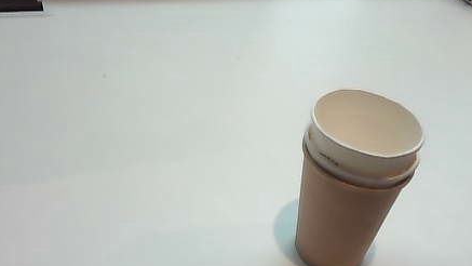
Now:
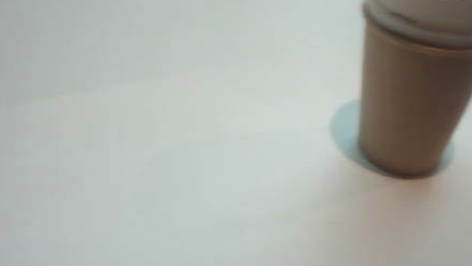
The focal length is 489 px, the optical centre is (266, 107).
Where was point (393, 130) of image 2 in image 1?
[323, 239]
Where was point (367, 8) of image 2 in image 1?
[306, 144]
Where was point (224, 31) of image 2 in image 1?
[195, 123]
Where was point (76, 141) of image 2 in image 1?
[55, 226]
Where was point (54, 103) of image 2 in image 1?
[39, 187]
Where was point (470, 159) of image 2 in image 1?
[388, 263]
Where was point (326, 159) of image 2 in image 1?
[268, 256]
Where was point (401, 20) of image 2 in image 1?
[327, 161]
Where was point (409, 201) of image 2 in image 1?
out of view
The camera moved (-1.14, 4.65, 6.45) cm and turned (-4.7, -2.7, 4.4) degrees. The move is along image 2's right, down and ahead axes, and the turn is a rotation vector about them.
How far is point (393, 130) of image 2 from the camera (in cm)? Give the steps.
Same point in image 1: (323, 239)
Lens distortion: small
Corrected for the turn = (323, 239) rotated by (4.7, 2.7, -4.4) degrees = (354, 192)
Parallax in y = 192 - 130 = 62 px
Pixels from centre = 192 - 107 = 85 px
Depth = (focal length · move down - pixels from centre · move ahead) / parallax = (489 · 4.65 - 85 · 6.45) / 62 = (2273.85 - 548.25) / 62 = 1725.6 / 62 = 27.8 cm
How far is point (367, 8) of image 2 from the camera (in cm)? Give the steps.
Same point in image 1: (306, 144)
Lens distortion: small
Corrected for the turn = (306, 144) rotated by (4.7, 2.7, -4.4) degrees = (330, 100)
Parallax in y = 100 - 8 = 92 px
Pixels from centre = 100 - 107 = -7 px
Depth = (focal length · move down - pixels from centre · move ahead) / parallax = (489 · 4.65 - (-7) · 6.45) / 92 = (2273.85 - (-45.15)) / 92 = 2319 / 92 = 25.2 cm
